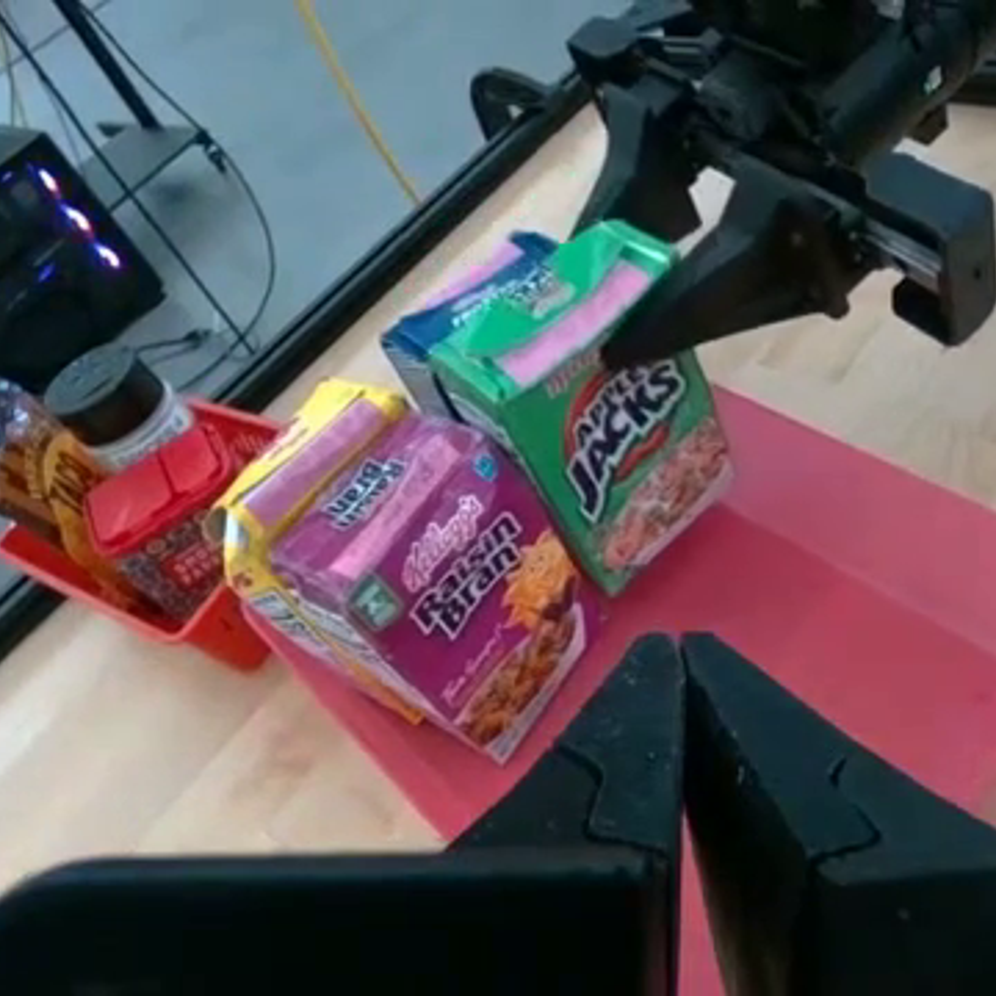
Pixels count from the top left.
Toward which side of the frame must the purple Raisin Bran carton located at (424, 563) be moved to get to the green cardboard cereal box located at (615, 438)? Say left or right. Right
Given a maximum jaw aperture of 5 in, is the purple Raisin Bran carton located at (424, 563) too wide to be grasped between the jaws? Write 1 for yes and 0 for no. 0
